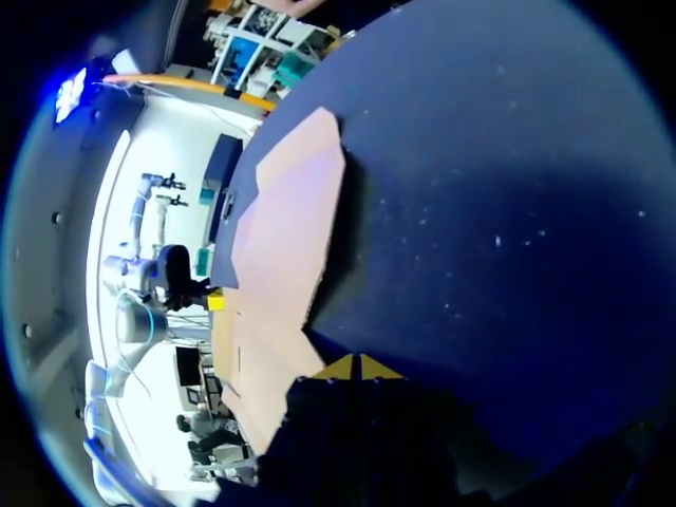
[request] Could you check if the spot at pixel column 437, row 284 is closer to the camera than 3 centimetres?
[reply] No
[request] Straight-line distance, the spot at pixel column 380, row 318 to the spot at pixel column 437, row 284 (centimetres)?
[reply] About 3.2 centimetres
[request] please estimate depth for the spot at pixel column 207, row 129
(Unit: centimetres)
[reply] About 221.4 centimetres
